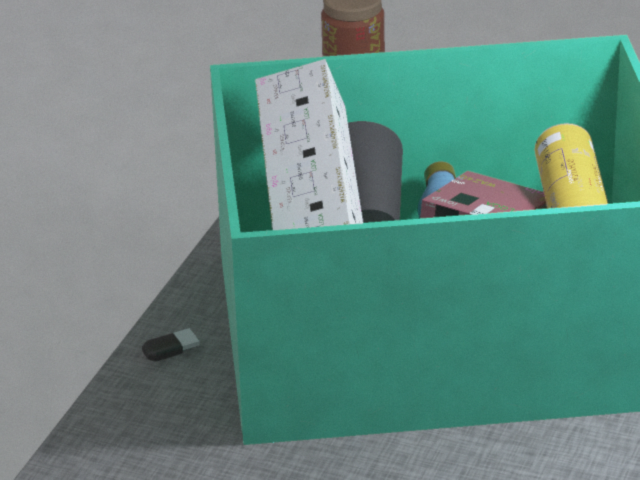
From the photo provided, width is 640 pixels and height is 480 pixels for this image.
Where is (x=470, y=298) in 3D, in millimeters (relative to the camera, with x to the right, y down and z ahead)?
(129, 50, 1937)

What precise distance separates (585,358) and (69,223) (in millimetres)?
1878

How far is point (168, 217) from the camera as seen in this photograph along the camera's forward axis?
374.9 cm

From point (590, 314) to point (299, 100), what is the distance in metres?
0.33

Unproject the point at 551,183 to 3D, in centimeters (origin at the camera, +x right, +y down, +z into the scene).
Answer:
(20.9, -5.1, 203.0)

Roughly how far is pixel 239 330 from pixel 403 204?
1.151 feet

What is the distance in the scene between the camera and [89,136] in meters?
3.98

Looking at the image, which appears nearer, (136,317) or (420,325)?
(420,325)

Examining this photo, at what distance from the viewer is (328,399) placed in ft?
6.50

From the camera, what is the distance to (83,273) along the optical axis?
3617 millimetres

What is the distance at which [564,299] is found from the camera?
194.7 centimetres

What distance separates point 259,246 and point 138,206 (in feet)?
6.27

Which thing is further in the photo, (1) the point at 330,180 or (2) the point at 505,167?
(2) the point at 505,167

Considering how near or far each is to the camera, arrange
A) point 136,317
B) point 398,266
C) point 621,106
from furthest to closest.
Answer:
point 136,317 > point 621,106 > point 398,266

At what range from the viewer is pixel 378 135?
2.08 metres

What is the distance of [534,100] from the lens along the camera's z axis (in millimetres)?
2176

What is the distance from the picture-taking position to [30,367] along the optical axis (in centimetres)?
341.0
